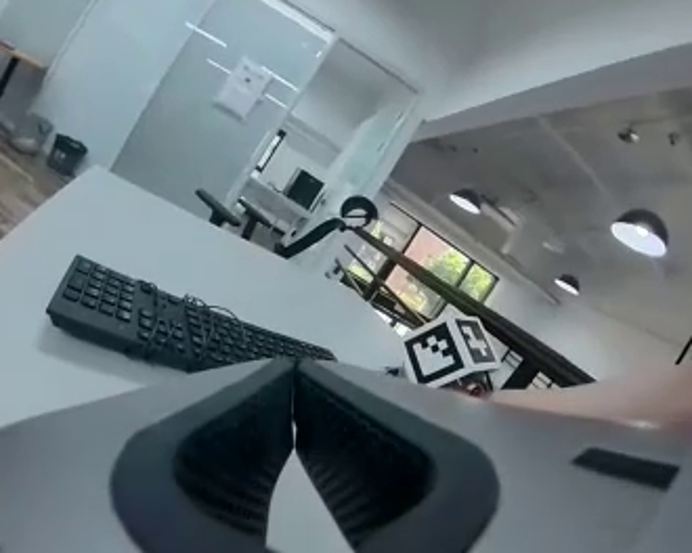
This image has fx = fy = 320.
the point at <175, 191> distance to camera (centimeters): 244
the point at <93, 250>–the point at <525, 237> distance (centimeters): 577
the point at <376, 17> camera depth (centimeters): 233
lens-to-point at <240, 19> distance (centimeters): 208
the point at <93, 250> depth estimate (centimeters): 38
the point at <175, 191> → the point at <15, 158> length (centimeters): 142
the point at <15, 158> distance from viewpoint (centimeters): 160
